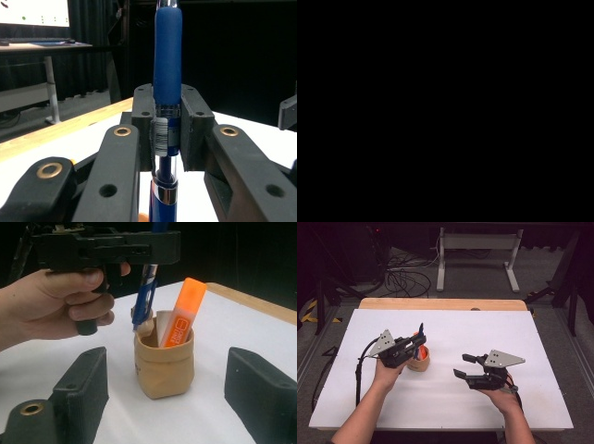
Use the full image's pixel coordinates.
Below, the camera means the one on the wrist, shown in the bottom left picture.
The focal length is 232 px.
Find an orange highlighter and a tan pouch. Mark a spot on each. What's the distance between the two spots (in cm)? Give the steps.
Orange highlighter: pixel (182, 315), depth ≈ 25.7 cm
Tan pouch: pixel (164, 366), depth ≈ 25.1 cm
Gap in the image plane ≈ 6.0 cm
Depth gap = 25.7 - 25.1 = 0.6 cm
Distance = sqrt(gap in the image plane^2 + depth gap^2) = sqrt(6.0^2 + 0.6^2) = 6.0 cm
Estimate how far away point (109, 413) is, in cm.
27.0
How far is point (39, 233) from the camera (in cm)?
20.9
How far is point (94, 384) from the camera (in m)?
0.082
